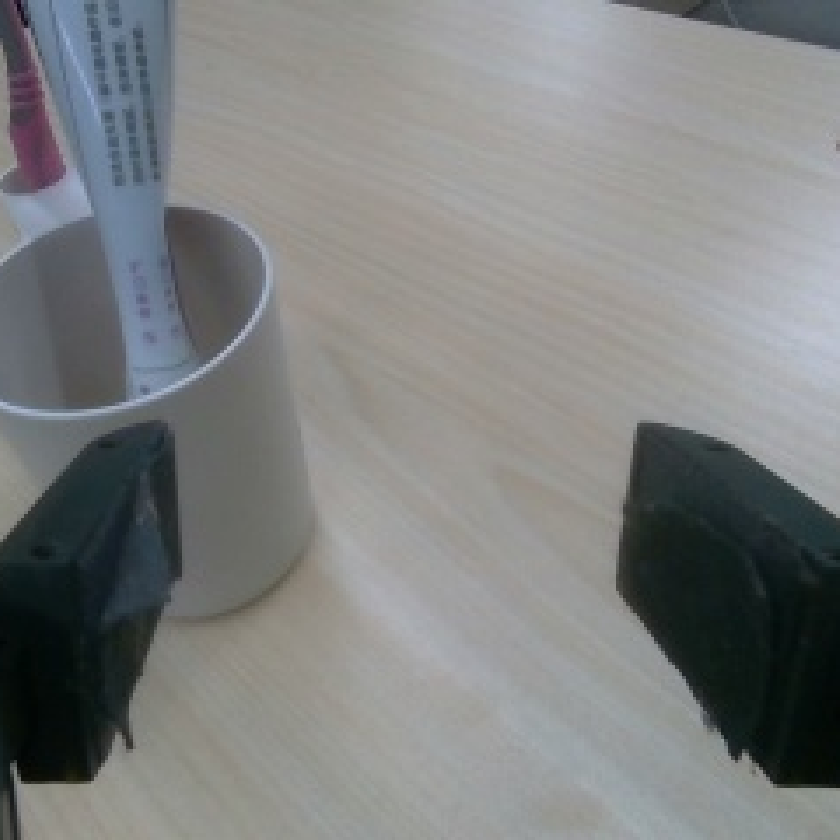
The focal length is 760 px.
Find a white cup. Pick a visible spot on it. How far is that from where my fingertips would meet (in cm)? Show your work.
Where the fingertips would meet: pixel (391, 464), depth ~ 11.2 cm
White cup: pixel (36, 337), depth ~ 20.3 cm
Ahead = object depth - fingertip depth = 20.3 - 11.2 = 9.1 cm
Right of the fingertips ~ -8.8 cm
Down from the fingertips ~ -2.8 cm
Straight-line distance = sqrt(ahead**2 + right**2 + down**2) = sqrt(9.1**2 + (-8.8)**2 + (-2.8)**2) = 13.0 cm
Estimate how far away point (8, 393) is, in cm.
18.9
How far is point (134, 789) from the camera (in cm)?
19.9
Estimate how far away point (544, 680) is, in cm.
20.6
